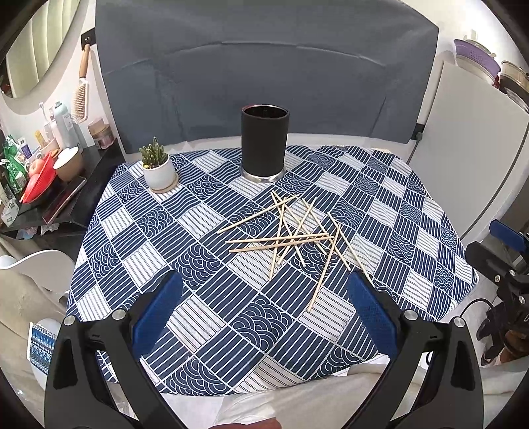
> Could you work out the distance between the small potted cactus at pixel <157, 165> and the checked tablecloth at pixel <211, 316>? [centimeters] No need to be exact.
35 centimeters.
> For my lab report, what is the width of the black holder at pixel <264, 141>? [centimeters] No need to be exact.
10 centimeters.
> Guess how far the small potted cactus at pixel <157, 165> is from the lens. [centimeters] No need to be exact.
41 centimeters.
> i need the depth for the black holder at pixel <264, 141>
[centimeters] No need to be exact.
41 centimeters.
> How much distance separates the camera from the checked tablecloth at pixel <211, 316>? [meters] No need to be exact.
0.28 meters.
